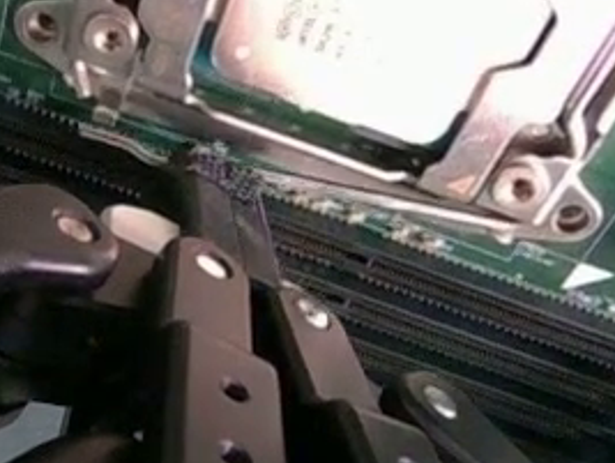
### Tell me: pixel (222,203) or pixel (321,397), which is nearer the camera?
Pixel (321,397).

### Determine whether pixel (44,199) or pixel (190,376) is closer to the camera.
Pixel (190,376) is closer to the camera.

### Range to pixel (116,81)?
0.149 m from the camera.

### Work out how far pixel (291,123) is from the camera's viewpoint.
Approximately 0.152 m.

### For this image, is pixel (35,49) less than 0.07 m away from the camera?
No.

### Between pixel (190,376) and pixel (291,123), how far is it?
About 0.070 m.

